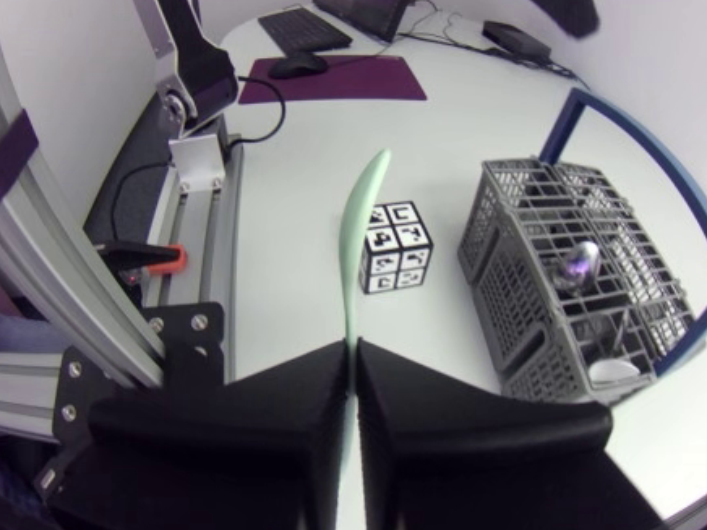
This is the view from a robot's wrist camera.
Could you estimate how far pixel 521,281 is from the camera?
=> The camera is 26.1 centimetres from pixel 521,281.
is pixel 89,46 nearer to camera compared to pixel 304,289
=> nope
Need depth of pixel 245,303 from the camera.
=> I'd estimate 34.5 centimetres.
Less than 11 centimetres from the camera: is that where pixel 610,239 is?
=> nope
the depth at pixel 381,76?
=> Close to 68.9 centimetres.
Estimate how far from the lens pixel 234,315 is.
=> About 33.2 centimetres.
